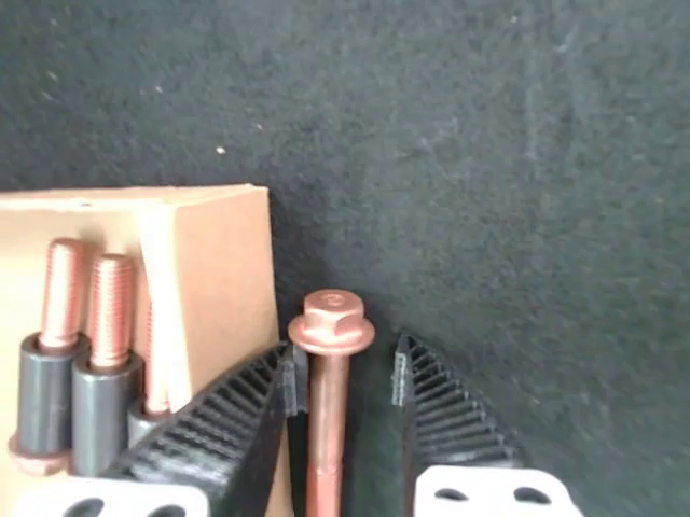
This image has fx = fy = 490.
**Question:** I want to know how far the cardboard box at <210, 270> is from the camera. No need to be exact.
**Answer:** 4 inches.

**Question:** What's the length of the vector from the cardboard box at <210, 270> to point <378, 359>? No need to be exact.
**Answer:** 2 inches.

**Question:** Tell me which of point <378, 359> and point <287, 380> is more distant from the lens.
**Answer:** Point <378, 359>.

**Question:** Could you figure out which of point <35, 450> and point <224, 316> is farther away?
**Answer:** Point <35, 450>.

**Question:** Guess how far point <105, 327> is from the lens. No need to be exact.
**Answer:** 6 inches.

